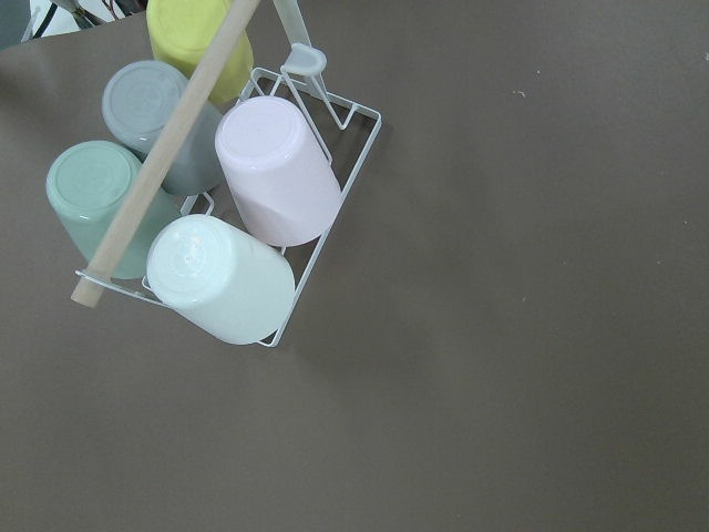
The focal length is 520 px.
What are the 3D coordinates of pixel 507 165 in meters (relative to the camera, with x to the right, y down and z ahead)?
(0.135, -0.091, 0.454)

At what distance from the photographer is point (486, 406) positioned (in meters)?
0.41

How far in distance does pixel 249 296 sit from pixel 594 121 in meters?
0.34

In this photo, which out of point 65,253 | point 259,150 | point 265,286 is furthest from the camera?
point 65,253

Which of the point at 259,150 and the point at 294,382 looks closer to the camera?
the point at 259,150

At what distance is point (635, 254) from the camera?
427 mm

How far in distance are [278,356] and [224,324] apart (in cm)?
13.1

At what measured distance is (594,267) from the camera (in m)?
0.43

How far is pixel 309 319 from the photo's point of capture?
44.5 centimetres

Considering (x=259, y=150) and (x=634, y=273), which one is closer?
(x=259, y=150)

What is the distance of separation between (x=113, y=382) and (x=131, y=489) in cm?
9.1

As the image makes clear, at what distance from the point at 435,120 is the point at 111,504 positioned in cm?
43.6

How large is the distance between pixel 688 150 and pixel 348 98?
0.30m

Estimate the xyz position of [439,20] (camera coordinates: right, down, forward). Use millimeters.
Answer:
(80, -237, 491)

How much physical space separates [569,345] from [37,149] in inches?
20.76

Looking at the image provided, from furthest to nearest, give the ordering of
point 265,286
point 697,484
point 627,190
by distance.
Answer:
point 627,190 > point 697,484 > point 265,286

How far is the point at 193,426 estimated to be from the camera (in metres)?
0.44

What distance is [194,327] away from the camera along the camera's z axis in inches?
17.88

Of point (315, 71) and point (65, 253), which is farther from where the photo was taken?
point (65, 253)

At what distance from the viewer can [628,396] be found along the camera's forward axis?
1.330 ft

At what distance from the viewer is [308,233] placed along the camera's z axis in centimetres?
36.1

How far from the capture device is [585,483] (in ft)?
1.30

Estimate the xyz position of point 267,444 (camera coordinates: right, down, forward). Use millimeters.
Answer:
(-72, 146, 427)
